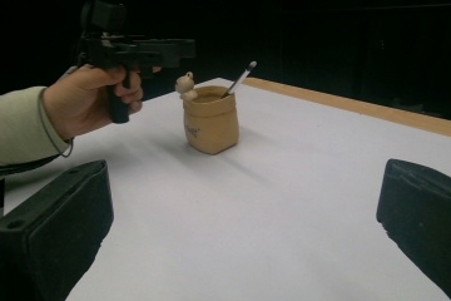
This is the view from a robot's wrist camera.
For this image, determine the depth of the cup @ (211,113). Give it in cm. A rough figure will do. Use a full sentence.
The camera sees the cup @ (211,113) at a depth of 36 centimetres.
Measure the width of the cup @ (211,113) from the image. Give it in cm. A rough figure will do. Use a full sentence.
The width of the cup @ (211,113) is 7 centimetres.
